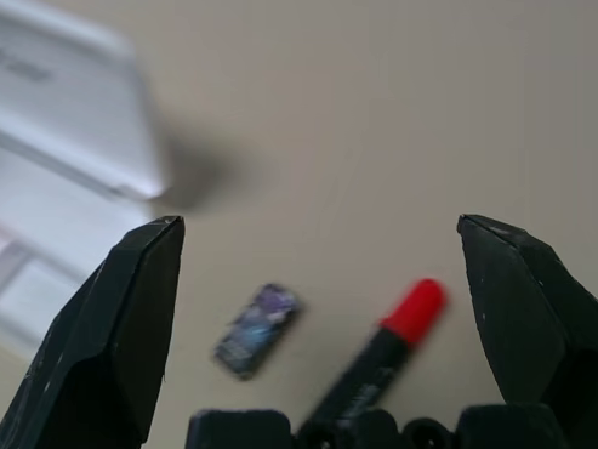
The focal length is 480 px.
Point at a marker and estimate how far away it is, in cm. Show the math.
Location: (365, 381)
Edge pixels: (365, 347), (397, 371)
Size in pixels = sqrt((397 - 365)^2 + (371 - 347)^2) = 40 px
Actual size: about 1.6 cm
Distance from the camera = focal length * actual size / size in pixels = 480 * 1.6 / 40 = 19.2 cm
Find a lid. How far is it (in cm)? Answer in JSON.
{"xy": [46, 81], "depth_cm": 22.4}
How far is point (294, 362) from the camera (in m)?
0.211
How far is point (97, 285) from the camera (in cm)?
8.7
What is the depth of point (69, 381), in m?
0.071
